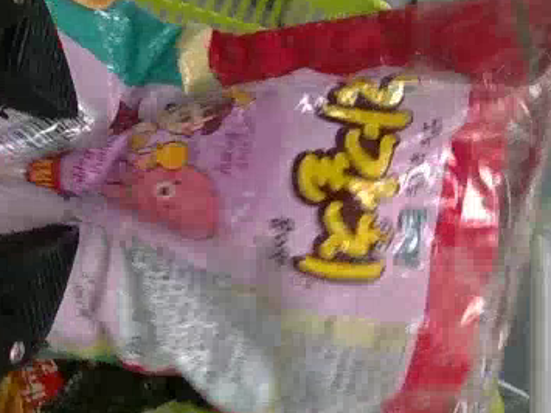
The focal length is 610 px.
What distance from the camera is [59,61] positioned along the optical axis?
0.530 ft

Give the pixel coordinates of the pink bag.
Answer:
(297, 174)

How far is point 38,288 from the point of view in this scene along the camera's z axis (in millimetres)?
151

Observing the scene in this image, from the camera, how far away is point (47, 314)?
0.155 meters

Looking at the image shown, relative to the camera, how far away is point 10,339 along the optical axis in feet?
0.467
